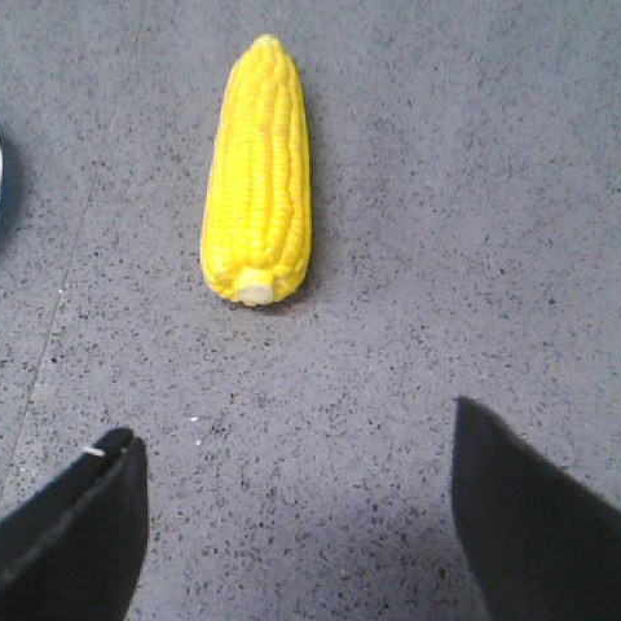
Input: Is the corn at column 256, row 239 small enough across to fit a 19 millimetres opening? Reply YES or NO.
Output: NO
